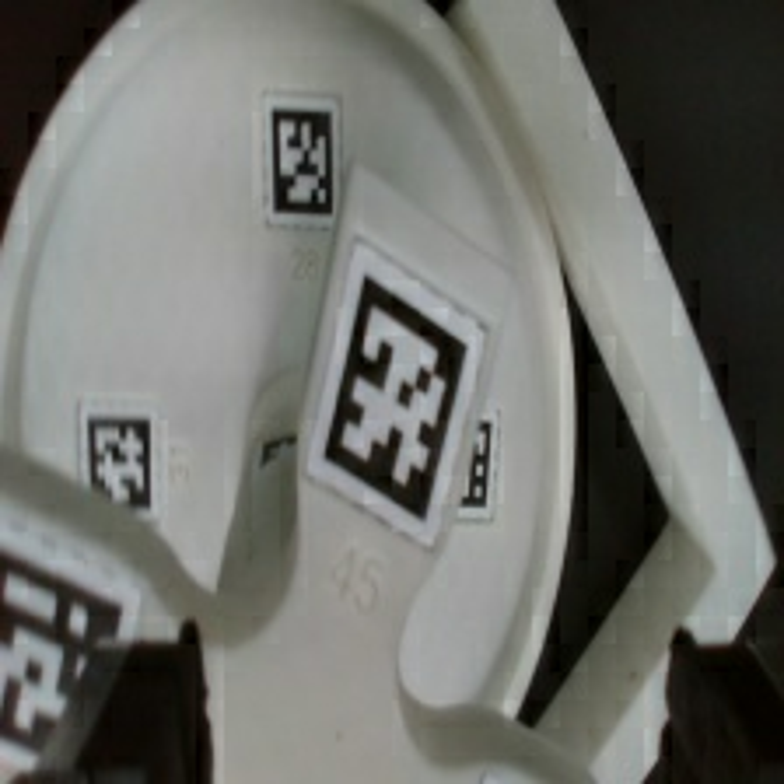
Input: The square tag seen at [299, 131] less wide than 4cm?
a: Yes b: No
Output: a: Yes
